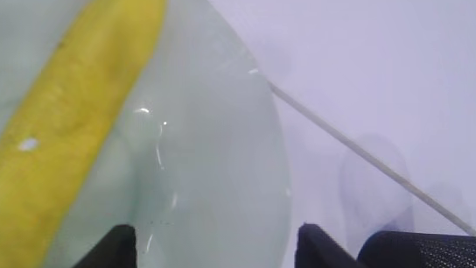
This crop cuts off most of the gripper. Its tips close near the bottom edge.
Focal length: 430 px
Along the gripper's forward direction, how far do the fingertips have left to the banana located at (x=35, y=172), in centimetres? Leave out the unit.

4.5

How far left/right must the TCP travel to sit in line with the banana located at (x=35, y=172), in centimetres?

left 6.8

